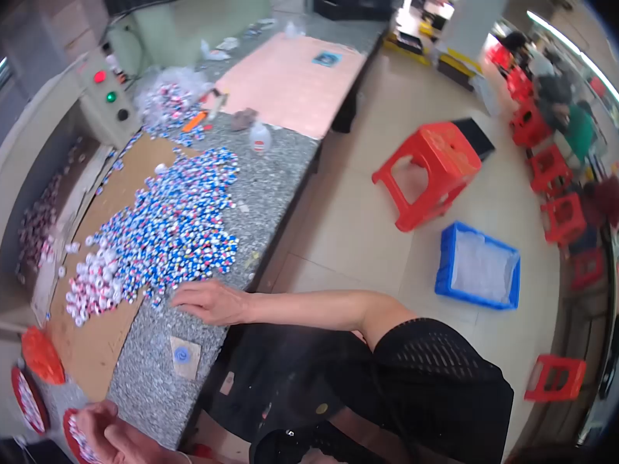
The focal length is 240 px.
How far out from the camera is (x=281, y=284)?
111.6 centimetres

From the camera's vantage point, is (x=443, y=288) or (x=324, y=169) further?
(x=324, y=169)

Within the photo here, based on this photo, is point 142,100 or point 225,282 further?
point 142,100

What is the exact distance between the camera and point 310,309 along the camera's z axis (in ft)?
1.133

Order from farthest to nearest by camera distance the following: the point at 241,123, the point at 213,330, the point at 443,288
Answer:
the point at 443,288 → the point at 241,123 → the point at 213,330

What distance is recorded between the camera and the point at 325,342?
1.343ft

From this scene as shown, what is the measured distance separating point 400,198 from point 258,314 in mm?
1024

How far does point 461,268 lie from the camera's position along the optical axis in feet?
3.478

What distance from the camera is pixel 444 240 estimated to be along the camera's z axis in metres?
1.197

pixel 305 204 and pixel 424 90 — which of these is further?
pixel 424 90

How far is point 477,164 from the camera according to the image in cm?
89.7

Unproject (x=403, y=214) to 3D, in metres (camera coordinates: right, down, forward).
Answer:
(0.493, -0.089, 1.174)

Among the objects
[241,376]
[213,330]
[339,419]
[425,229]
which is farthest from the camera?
[425,229]

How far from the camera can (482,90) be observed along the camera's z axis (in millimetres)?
1895

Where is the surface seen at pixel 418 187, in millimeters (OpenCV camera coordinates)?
(756, -301, 1505)

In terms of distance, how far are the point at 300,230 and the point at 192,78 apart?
84.6cm

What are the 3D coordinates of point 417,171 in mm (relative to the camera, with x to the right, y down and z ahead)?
(743, -413, 1478)

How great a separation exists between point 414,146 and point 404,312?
90.9cm

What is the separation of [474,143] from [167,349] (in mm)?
2038

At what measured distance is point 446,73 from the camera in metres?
2.013

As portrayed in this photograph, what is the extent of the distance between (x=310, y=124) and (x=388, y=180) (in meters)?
0.807

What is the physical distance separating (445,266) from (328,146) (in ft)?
3.168

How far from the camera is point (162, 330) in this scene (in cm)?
35.3
